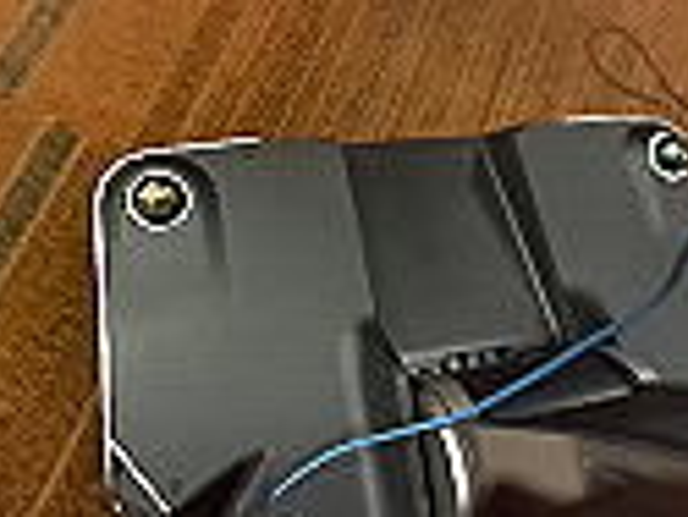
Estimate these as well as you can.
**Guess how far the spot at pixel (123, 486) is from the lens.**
It's roughly 38.3 centimetres from the lens.

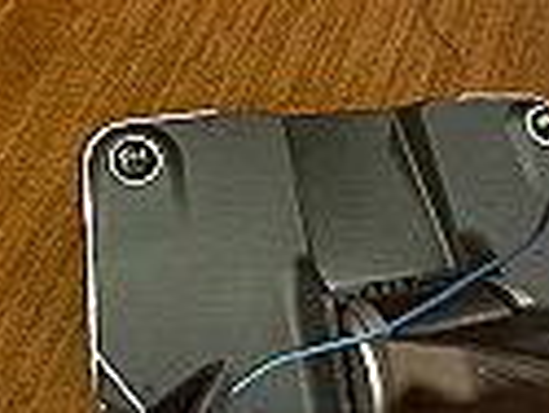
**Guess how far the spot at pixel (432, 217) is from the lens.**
It's roughly 51.1 centimetres from the lens.

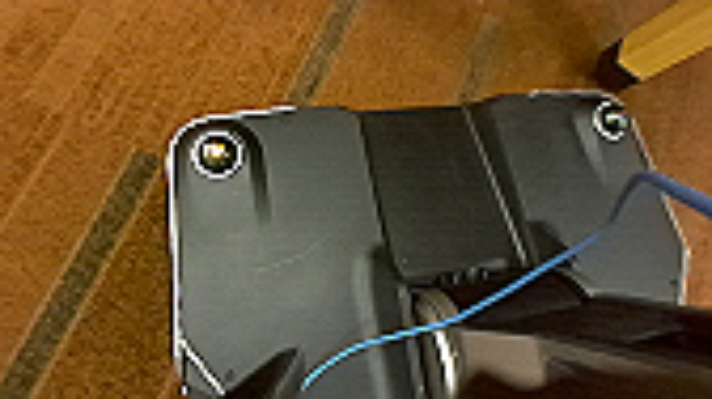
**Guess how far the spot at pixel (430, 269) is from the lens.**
It's roughly 48.1 centimetres from the lens.

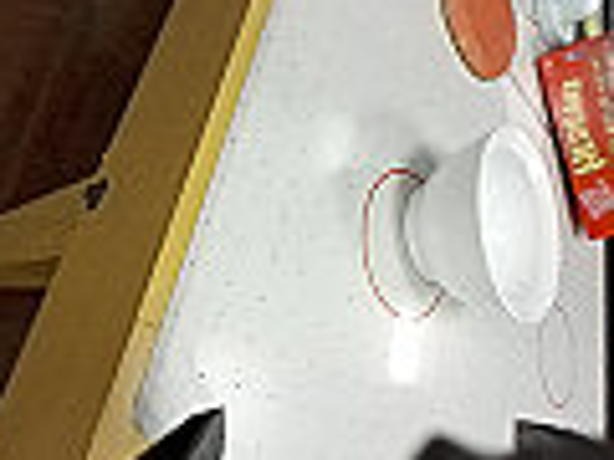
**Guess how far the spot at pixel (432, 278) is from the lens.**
It's roughly 37.5 centimetres from the lens.

